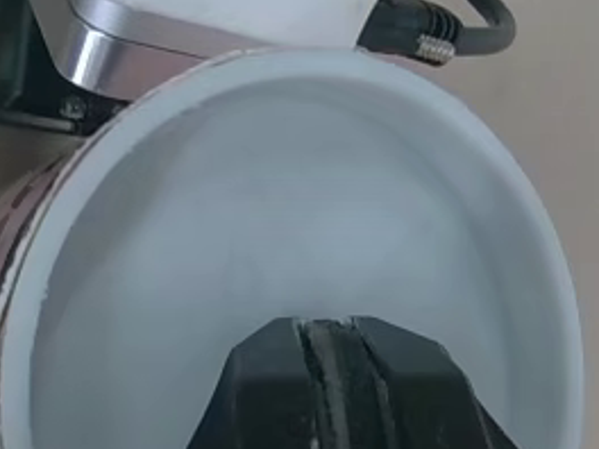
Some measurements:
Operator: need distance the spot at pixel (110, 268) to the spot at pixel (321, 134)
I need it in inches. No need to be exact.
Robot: 1
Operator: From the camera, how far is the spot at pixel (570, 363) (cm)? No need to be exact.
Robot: 11
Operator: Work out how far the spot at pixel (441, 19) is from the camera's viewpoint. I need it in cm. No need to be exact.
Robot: 17
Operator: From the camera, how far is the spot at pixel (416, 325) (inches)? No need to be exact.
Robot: 4
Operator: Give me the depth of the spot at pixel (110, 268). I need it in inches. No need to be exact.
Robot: 4
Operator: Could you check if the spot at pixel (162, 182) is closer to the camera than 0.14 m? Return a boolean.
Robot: True
